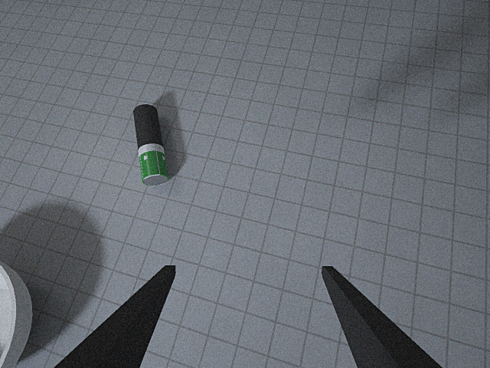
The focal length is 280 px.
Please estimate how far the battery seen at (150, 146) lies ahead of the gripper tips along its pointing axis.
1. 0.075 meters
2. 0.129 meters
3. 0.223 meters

2

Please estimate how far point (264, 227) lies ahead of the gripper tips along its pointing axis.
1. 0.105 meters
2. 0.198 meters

1

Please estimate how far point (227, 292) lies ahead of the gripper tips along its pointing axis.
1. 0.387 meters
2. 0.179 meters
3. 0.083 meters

3

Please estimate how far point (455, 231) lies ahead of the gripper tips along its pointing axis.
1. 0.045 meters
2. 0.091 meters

2

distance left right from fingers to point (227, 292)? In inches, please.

left: 0.6 inches

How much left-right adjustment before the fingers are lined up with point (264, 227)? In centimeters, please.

right: 1.2 centimeters

